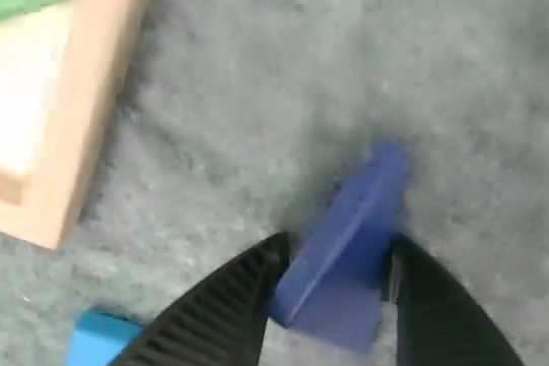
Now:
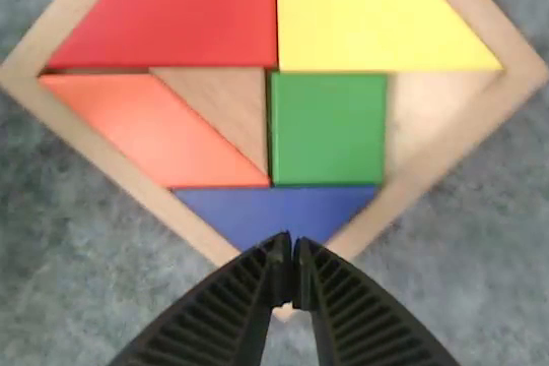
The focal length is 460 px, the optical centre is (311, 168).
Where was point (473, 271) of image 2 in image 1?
[280, 119]
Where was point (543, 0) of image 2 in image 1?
out of view
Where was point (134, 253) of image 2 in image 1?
out of view
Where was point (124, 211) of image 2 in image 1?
out of view
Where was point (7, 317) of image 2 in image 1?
out of view
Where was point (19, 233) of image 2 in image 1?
out of view
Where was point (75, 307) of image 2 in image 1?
out of view
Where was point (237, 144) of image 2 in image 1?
out of view
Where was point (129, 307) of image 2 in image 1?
out of view
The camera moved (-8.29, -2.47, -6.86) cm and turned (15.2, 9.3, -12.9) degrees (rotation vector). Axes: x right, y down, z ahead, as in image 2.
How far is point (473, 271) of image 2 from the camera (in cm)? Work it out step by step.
In image 1: (280, 119)
Lens distortion: small
Corrected for the turn = (280, 119) rotated by (-15.2, -9.3, 12.9) degrees = (202, 227)
Parallax in x = 202 - 473 = -271 px
Pixels from centre = 202 - 311 = -109 px
Depth = (focal length × move right - pixels from centre × move ahead) / parallax = (460 × (-8.29) - (-109) × (-6.86)) / (-271) = (-3813.4 - 747.74) / (-271) = -4561.14 / (-271) = 16.8 cm
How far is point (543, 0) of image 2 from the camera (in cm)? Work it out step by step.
In image 1: out of view, so can't triangulate
Depth ≈ 14.6 cm
